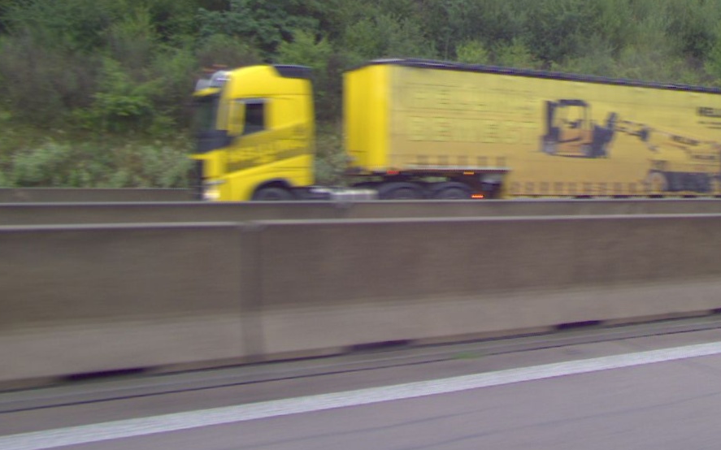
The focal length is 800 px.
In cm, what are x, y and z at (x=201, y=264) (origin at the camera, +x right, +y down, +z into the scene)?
(-115, 27, 621)

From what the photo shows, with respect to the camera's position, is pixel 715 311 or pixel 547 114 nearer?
pixel 715 311

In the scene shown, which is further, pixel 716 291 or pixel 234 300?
pixel 716 291

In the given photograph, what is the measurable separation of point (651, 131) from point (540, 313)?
55.9ft

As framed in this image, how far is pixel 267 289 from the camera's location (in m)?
6.36

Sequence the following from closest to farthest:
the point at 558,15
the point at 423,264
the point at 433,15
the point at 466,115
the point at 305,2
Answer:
1. the point at 423,264
2. the point at 466,115
3. the point at 305,2
4. the point at 558,15
5. the point at 433,15

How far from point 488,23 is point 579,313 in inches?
1917

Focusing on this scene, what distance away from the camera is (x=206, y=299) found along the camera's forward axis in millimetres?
6196

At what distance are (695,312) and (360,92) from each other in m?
12.2

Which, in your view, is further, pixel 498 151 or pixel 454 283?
pixel 498 151

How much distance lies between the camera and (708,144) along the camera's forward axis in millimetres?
23241

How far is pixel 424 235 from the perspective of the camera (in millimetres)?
6860

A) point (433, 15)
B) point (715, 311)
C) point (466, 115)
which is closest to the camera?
point (715, 311)

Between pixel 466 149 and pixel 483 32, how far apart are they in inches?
1496

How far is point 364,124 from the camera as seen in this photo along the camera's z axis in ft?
62.4

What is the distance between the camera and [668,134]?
22583 millimetres

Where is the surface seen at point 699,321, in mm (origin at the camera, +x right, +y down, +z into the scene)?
(3299, 924, 7523)

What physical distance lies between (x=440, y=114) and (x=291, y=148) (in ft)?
12.8

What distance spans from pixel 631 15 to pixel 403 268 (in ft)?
185

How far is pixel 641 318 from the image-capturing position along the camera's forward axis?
7.55 m

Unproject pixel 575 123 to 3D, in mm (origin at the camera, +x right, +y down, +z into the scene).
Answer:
(5860, -2665, 21239)

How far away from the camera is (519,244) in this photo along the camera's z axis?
7.26 metres

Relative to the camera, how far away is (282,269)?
253 inches
